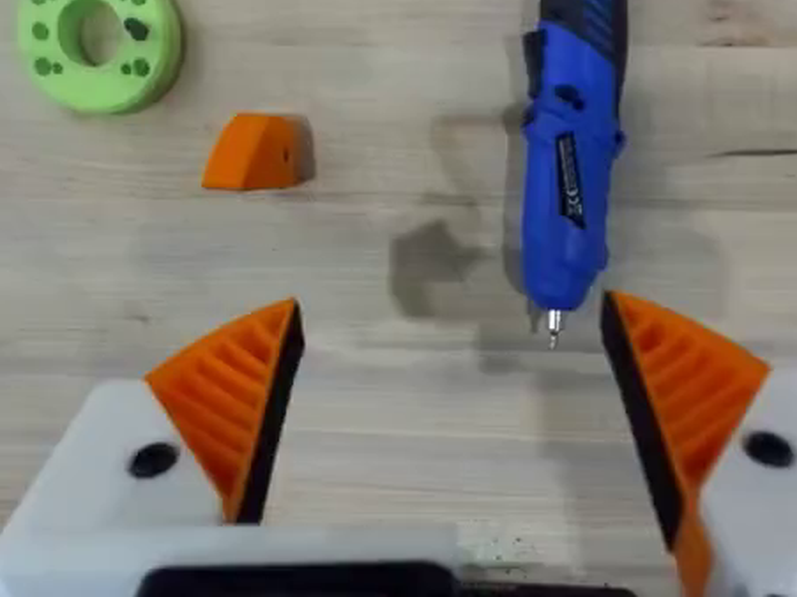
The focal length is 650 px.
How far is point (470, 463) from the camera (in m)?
0.411
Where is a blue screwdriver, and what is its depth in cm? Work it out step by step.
Position in the image: (578, 39)
Endpoints: (528, 154), (620, 154)
Span in the image = 620 - 528 = 92 px
True span ≈ 4.9 cm
Depth = focal length · true span / span in the image = 650 · 4.9 / 92 = 34.6 cm
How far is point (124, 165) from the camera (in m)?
0.392
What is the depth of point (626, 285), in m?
0.387
